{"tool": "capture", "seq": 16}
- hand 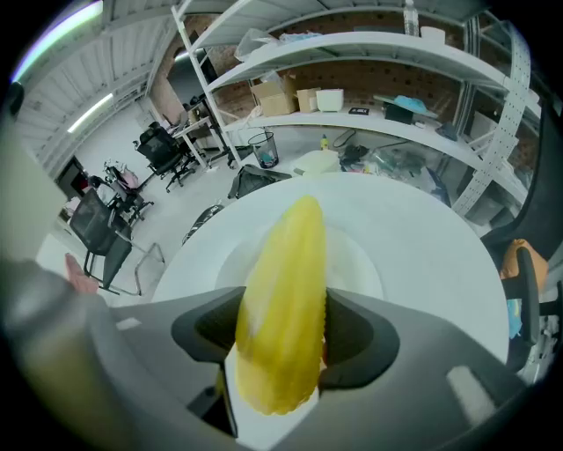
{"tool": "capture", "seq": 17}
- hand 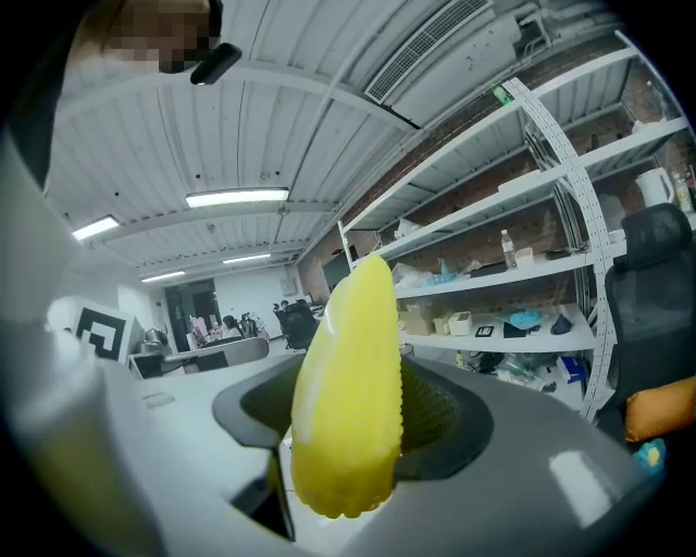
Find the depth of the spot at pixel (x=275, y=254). 4.62 metres
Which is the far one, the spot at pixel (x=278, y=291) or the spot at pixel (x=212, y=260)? The spot at pixel (x=278, y=291)
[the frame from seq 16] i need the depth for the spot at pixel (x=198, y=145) 2.61 metres
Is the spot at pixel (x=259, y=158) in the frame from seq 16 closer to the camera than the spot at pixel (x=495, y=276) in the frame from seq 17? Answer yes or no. No
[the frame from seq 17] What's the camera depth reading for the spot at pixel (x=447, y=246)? 1.48 metres
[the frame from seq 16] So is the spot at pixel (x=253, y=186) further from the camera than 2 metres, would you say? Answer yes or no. No
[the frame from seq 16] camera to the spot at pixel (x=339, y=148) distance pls 1.02 metres
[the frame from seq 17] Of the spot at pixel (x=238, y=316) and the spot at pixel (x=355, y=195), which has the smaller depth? The spot at pixel (x=355, y=195)
